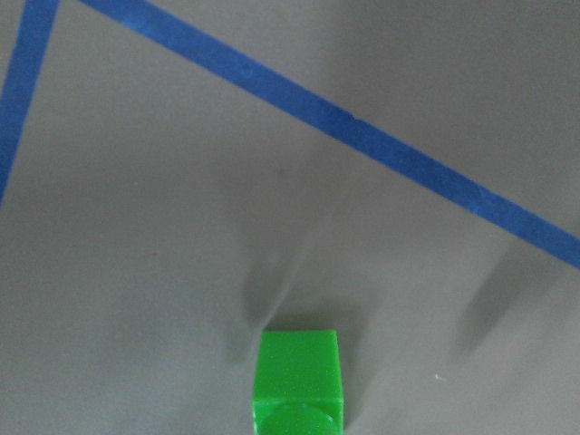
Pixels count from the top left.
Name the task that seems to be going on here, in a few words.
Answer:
Possibly picking up or placing a block
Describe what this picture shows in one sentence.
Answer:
A bright green block sits near the bottom edge of a plain grey surface marked with strips of blue tape or lines, with soft shadows around it.
How far away does the bright green block @ [299, 381] sit from the point where this was shot in millimeters?
Answer:
Somewhere near 148 mm.
